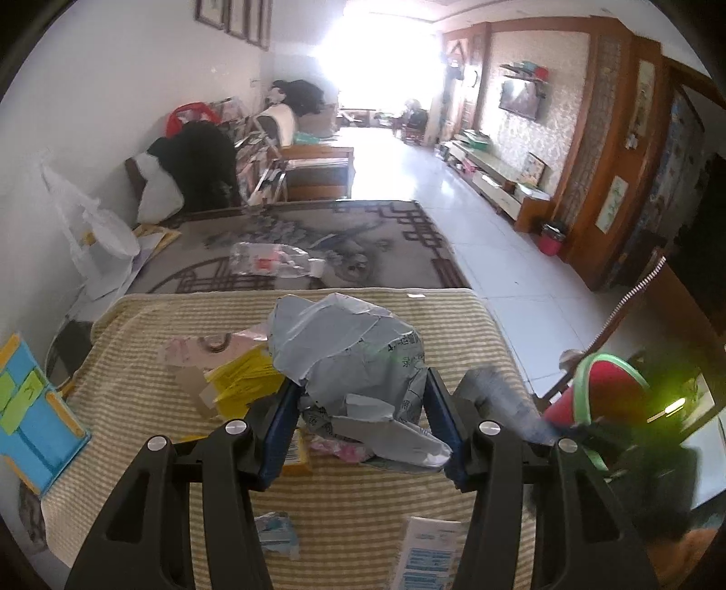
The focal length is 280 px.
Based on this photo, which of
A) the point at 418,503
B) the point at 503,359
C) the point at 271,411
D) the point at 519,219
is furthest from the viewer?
the point at 519,219

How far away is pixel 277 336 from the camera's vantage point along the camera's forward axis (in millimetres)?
106

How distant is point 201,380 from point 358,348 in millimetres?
240

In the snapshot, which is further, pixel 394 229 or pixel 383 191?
pixel 383 191

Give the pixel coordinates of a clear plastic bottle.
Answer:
[272,263]

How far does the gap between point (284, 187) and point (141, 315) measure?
1680 mm

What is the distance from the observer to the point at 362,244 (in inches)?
22.35

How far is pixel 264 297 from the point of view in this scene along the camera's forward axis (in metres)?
0.443

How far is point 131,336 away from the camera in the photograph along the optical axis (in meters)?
0.356

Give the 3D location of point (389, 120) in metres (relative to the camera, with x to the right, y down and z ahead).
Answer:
(0.524, -3.693, 4.679)

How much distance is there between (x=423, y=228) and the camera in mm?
631

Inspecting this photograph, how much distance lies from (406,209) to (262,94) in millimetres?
2598

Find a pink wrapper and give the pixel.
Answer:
(340, 449)

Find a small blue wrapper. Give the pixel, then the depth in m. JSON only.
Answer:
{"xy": [277, 535], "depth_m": 0.185}

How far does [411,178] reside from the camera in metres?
2.950

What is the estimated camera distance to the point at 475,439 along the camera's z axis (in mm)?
72

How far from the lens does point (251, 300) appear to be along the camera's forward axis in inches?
17.14

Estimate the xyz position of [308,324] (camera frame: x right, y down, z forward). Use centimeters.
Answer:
(-2.1, 0.7, 10.4)

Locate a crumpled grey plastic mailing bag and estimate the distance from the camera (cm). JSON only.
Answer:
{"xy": [344, 344], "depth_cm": 10.1}

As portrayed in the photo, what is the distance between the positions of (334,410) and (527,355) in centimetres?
151.6

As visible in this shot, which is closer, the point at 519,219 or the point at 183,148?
the point at 183,148
